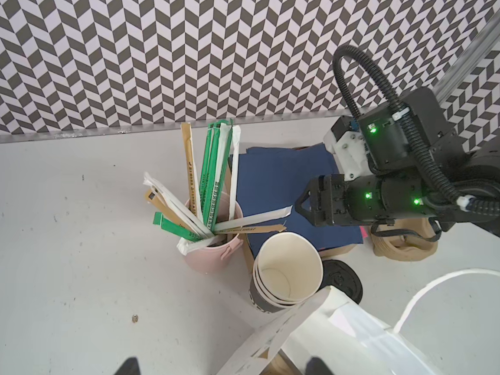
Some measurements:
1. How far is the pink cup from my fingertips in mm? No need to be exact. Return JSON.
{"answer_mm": 379}
